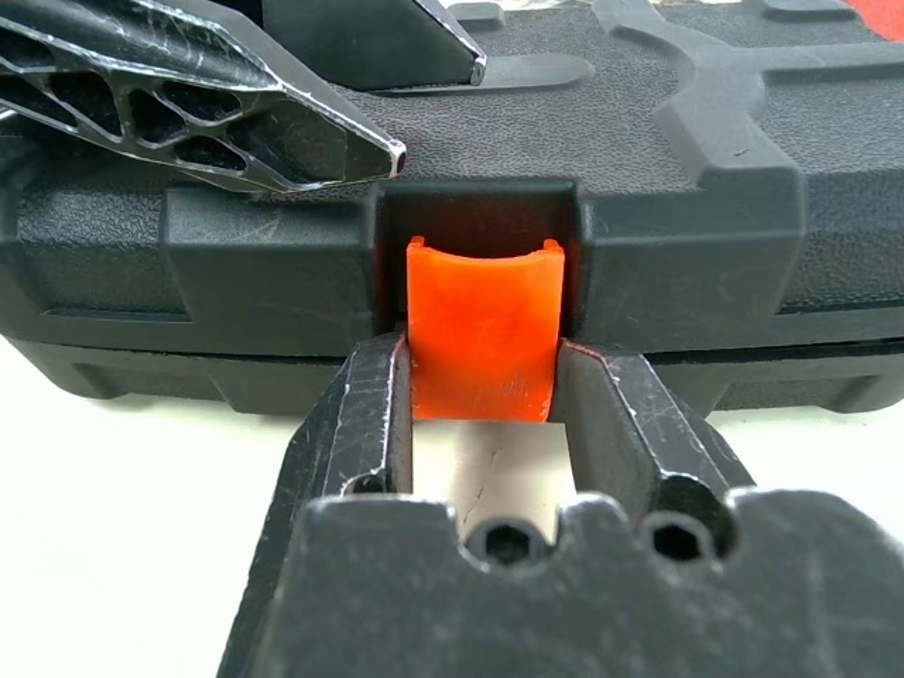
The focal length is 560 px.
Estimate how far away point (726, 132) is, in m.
0.105
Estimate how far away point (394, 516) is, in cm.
5.7
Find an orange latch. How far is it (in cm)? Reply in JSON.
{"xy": [482, 314], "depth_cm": 10.0}
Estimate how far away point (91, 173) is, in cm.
10.8
